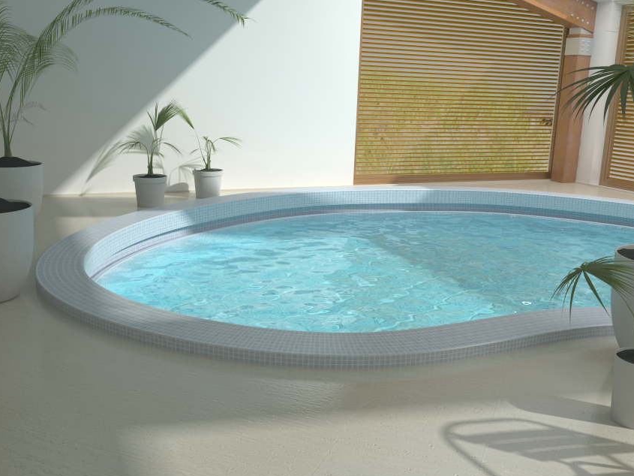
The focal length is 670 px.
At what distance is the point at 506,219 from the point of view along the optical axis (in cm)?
959

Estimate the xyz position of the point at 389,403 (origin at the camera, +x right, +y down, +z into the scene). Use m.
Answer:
(0.36, 0.82, 3.30)

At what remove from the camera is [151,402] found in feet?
10.6

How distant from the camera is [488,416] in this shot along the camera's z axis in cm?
321

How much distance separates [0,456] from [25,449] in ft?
0.32

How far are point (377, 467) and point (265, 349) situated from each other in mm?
1158

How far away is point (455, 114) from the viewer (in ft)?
56.2

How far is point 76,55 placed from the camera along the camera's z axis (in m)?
8.43

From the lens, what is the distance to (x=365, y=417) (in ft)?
10.3

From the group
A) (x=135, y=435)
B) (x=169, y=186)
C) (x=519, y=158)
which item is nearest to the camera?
(x=135, y=435)

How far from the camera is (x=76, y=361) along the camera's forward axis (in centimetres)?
367

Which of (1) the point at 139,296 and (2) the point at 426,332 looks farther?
(1) the point at 139,296

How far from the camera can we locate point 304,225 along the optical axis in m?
8.69

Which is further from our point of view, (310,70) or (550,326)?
(310,70)

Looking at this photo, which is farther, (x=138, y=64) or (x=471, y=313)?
(x=138, y=64)

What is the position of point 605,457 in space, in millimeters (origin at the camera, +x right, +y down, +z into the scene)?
(1253, 952, 2877)

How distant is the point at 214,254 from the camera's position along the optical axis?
7.08 m

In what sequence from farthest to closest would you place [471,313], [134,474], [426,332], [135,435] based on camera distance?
[471,313], [426,332], [135,435], [134,474]

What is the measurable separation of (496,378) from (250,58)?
6850 millimetres

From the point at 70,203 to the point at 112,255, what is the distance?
1.95 metres

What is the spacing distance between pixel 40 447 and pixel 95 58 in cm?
675

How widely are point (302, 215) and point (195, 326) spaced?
5396 mm

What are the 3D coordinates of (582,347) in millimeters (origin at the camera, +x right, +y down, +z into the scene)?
(1648, 682, 4118)
